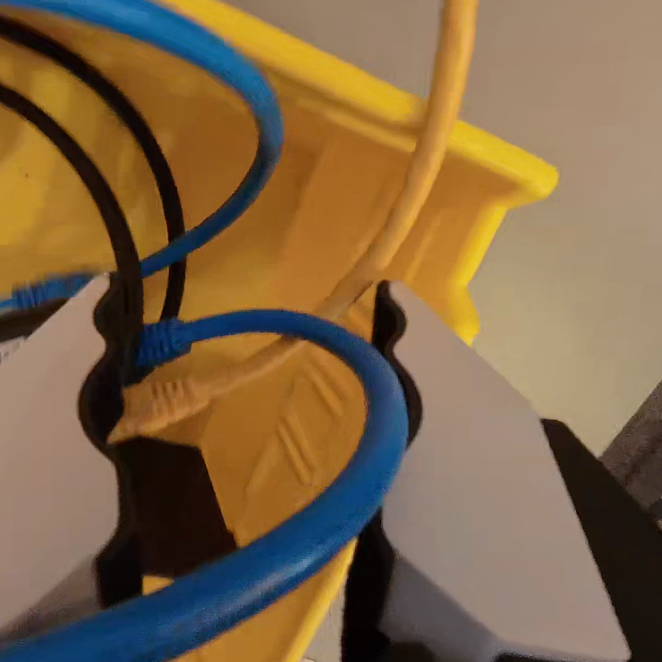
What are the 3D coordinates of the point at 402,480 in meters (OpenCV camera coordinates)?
(0.009, 0.020, 0.082)

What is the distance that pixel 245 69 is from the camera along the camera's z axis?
3.58 inches

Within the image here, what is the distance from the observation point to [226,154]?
202 mm

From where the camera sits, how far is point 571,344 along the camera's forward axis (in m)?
0.289

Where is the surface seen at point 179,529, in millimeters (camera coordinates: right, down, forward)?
(-52, 67, 194)

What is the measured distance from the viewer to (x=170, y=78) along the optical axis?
0.183 meters

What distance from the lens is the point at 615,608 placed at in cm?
7.0

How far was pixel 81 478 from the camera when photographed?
0.247ft

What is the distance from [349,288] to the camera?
0.476 feet

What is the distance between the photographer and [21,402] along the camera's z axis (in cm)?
8.7

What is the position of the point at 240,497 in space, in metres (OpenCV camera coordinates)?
(-0.033, 0.059, 0.208)

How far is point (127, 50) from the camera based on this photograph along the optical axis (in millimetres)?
171

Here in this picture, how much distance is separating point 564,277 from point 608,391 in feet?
0.234
